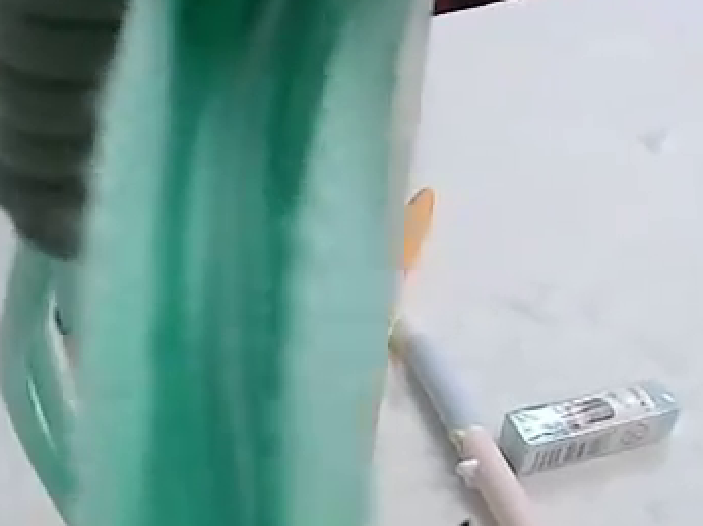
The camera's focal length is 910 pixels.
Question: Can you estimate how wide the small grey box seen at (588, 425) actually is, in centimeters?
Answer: I'd put it at 2.1cm.

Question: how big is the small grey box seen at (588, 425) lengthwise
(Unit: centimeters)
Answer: It's 6.1cm long.

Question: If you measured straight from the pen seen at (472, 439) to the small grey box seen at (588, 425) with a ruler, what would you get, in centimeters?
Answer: 3.8cm or so.

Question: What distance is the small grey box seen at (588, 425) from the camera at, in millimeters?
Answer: Roughly 305mm from the viewpoint.

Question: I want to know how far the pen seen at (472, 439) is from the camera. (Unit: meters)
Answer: 0.307m or so.

